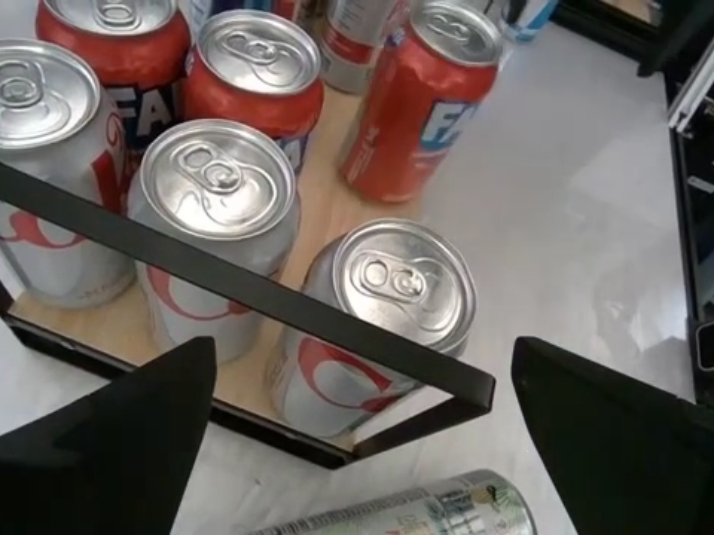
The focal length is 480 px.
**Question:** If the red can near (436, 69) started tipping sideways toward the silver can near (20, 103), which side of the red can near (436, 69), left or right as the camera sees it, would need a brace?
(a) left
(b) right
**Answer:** a

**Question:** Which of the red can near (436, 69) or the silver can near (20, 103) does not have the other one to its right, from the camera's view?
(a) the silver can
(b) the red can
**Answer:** b

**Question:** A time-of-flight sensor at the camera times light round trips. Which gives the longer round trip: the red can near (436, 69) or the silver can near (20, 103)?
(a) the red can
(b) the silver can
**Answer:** a

